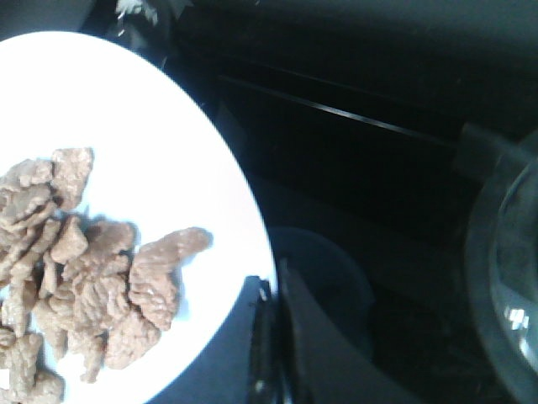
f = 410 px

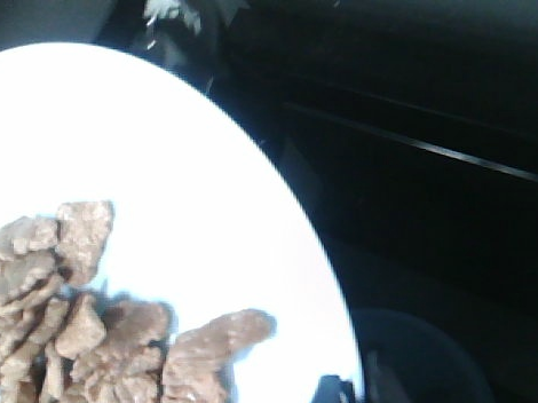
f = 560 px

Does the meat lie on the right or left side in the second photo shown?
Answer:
left
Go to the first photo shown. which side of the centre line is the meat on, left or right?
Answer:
left
